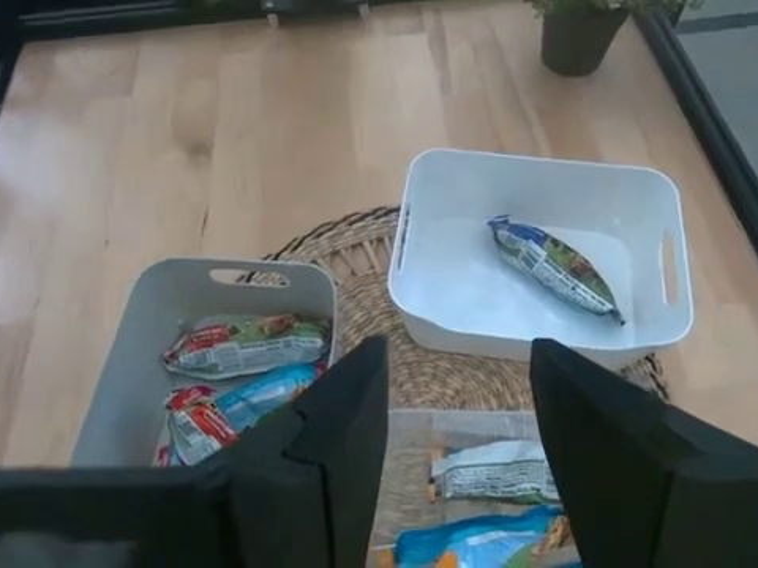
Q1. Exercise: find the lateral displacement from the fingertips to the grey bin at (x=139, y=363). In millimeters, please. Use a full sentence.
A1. To be in line with the grey bin at (x=139, y=363), the fingertips should slide 201mm to the left.

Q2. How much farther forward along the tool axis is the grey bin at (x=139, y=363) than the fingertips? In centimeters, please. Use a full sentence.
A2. Looking down the gripper's axis, the fingertips are behind the grey bin at (x=139, y=363) by 21.1cm.

